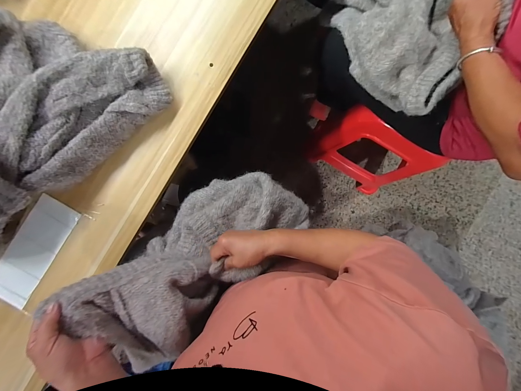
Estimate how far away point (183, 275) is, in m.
0.360
